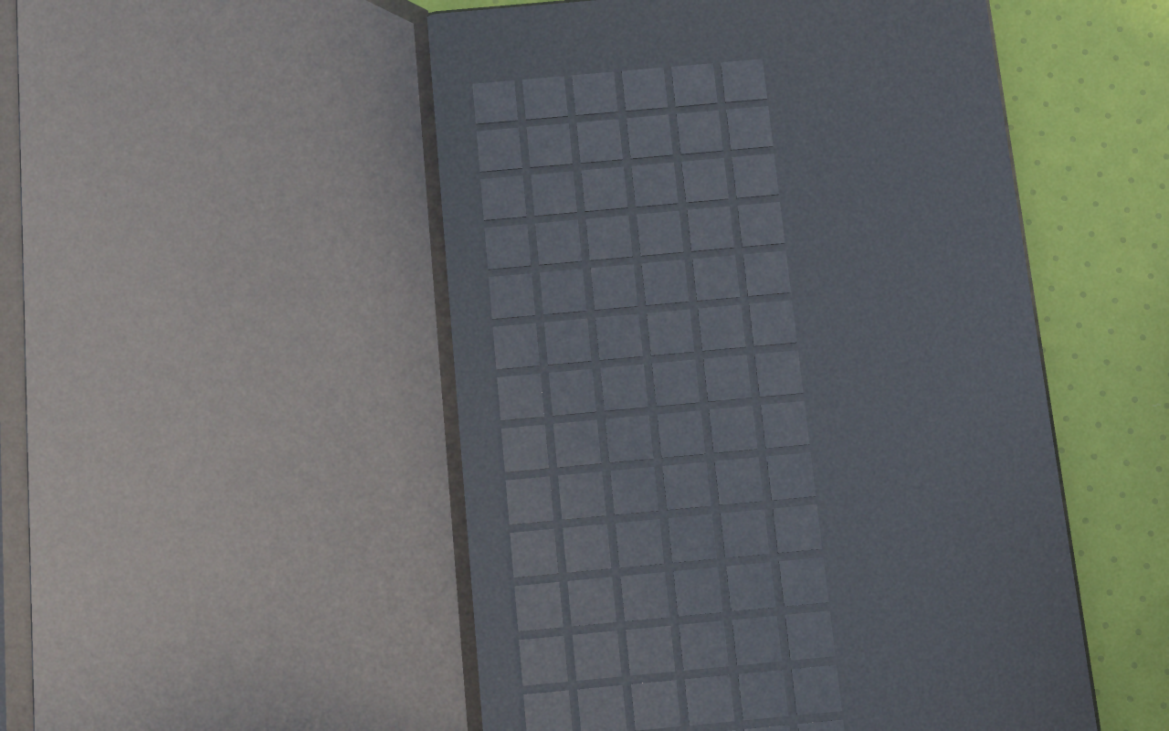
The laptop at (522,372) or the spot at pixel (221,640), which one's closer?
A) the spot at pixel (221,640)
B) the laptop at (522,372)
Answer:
A
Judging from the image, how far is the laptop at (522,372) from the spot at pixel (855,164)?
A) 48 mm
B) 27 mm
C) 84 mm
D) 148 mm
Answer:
D
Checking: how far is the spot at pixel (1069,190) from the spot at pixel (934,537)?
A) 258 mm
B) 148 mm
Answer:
B
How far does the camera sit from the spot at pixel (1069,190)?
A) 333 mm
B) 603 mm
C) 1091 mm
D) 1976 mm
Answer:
B
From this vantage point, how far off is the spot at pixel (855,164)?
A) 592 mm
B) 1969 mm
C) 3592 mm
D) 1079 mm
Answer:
A
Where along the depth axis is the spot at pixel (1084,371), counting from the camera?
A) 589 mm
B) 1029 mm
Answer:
A
